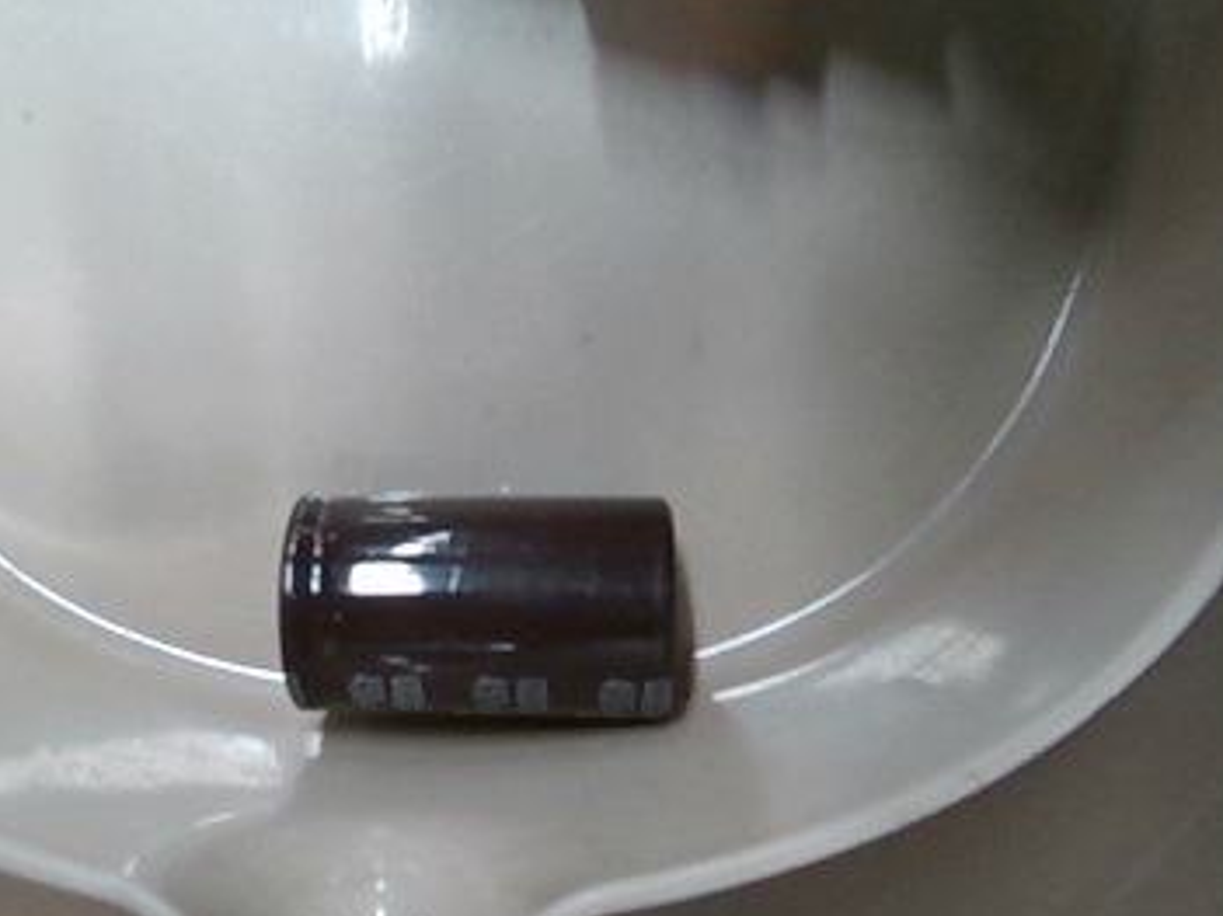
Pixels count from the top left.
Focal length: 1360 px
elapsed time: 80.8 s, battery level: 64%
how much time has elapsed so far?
80.8 s have elapsed so far.
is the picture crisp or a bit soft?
a bit soft and grainy
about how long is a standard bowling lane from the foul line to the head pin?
it's about 60 feet, or roughly 18.3 metres.
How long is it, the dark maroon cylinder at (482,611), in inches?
close to 2.1 inches
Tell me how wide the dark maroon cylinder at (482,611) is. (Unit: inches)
Looks like 1.2 inches.
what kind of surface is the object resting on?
a shiny, pale dish with a curved rim
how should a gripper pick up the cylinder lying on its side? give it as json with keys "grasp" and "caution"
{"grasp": "close the jaws across the middle of its round body", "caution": "it's smooth and could roll, so grip it gently but firmly"}
